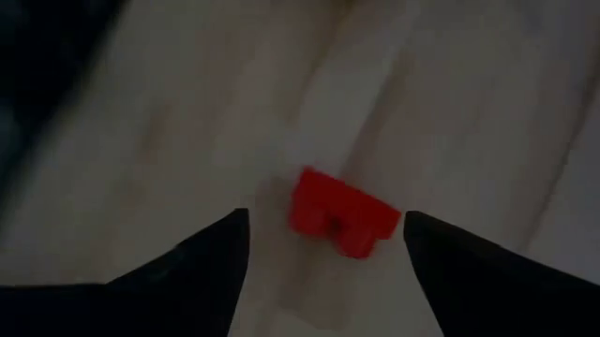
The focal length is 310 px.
the red block at (338, 214) sideways correction: 1.1 cm to the right.
tool tip to the red block at (338, 214) along axis: 5.5 cm.
